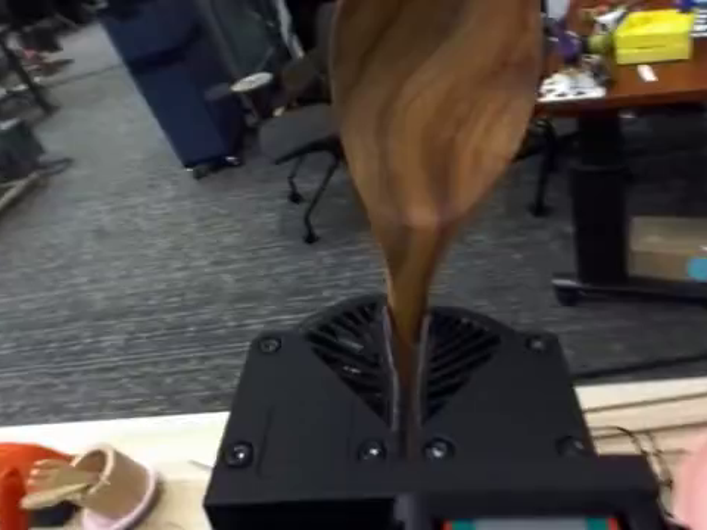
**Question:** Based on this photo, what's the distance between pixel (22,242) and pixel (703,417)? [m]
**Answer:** Best guess: 3.873 meters.

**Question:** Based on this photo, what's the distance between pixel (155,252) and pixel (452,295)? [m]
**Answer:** Best guess: 1.693 meters.

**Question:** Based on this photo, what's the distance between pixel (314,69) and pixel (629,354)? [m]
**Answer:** Best guess: 2.195 meters.

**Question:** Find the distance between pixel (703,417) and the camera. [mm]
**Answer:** Looks like 471 millimeters.

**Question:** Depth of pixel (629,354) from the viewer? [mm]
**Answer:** Looks like 1559 millimeters.

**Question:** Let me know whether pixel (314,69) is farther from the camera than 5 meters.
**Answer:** no

